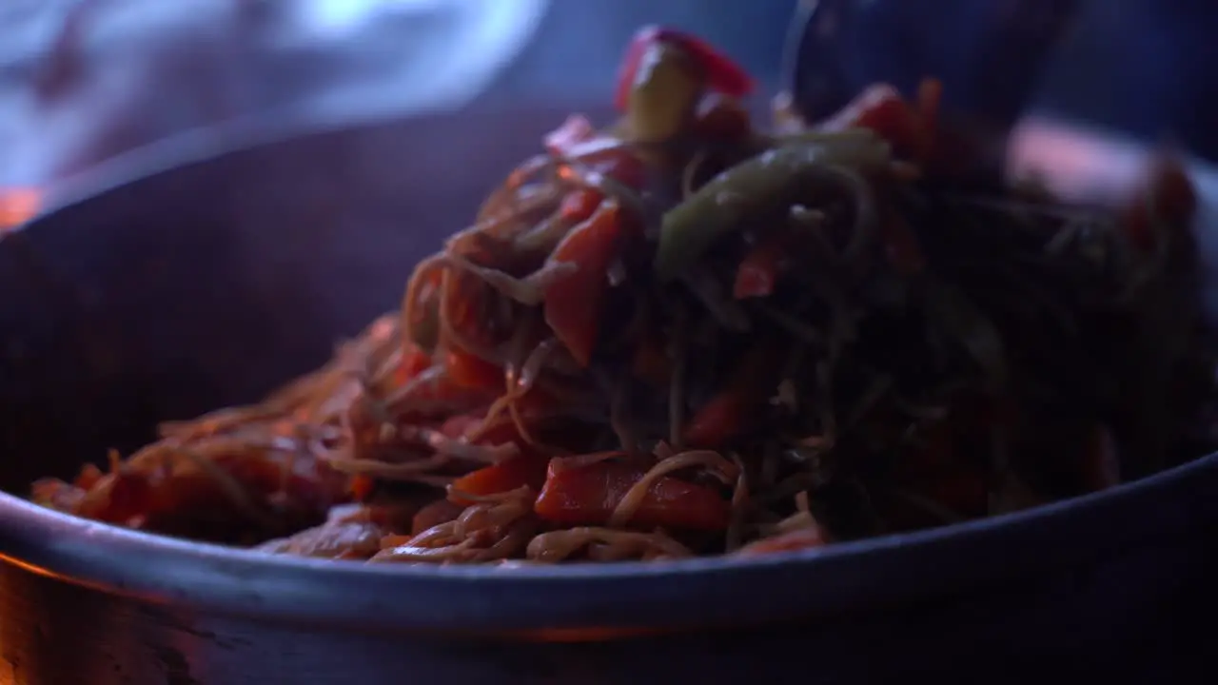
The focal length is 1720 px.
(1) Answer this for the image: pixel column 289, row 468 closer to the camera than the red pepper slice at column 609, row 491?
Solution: No
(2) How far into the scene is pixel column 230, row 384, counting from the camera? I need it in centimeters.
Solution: 56.1 cm
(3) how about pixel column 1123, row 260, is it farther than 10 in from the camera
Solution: Yes
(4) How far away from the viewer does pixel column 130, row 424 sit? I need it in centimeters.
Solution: 51.7 cm
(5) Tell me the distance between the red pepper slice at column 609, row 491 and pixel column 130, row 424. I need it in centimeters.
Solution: 19.5 cm
